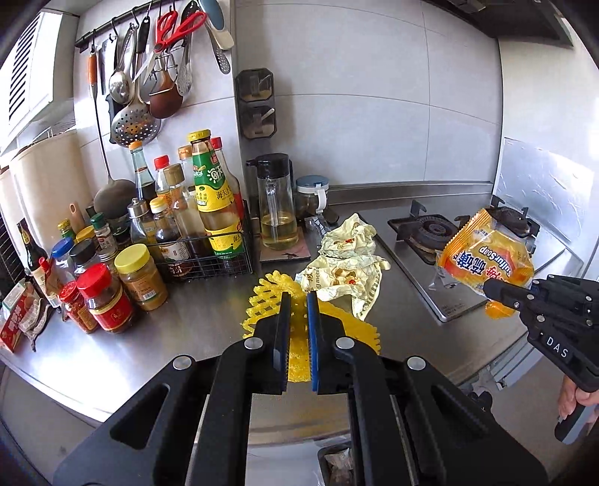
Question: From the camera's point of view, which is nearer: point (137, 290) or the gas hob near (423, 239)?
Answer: Point (137, 290)

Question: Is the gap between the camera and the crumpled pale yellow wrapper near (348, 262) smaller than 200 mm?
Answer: No

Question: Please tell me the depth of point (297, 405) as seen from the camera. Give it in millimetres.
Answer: About 223 mm

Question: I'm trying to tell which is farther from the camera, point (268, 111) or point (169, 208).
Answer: Point (268, 111)

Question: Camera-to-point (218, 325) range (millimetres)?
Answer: About 332 mm

